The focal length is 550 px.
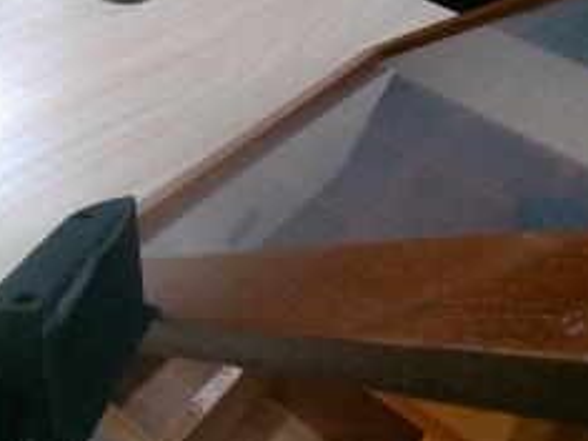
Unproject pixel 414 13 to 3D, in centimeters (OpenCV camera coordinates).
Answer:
(12.1, -20.9, 54.5)

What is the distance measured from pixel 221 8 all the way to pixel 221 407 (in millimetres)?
391

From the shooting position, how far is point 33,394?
0.068 meters

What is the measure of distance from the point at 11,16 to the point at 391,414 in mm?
406

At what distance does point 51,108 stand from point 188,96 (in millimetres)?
90

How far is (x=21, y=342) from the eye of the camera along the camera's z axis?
6.6 cm

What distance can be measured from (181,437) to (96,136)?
22.0 cm

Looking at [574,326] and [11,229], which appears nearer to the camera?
[574,326]

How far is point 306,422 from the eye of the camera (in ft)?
0.721

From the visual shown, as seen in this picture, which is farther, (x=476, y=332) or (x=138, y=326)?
(x=138, y=326)

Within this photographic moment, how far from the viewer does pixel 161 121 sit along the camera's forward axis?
1.144 ft

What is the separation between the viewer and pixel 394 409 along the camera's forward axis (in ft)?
0.604

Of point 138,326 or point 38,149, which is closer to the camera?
point 138,326

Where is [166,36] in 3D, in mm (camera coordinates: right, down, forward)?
(-103, -148, 427)

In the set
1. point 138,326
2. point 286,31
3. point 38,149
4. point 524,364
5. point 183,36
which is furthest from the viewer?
point 286,31

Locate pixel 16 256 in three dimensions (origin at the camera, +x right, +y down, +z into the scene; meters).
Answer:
(-0.134, 0.017, 0.257)

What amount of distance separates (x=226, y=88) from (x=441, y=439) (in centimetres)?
28.6

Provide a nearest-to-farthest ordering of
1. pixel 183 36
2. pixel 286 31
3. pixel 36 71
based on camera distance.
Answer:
pixel 36 71 → pixel 183 36 → pixel 286 31

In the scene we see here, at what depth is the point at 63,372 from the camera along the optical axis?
70 mm

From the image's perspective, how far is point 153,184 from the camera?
1.011 ft

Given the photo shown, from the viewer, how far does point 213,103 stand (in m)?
0.372

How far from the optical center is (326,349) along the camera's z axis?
7.8 cm

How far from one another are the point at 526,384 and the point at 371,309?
23 millimetres
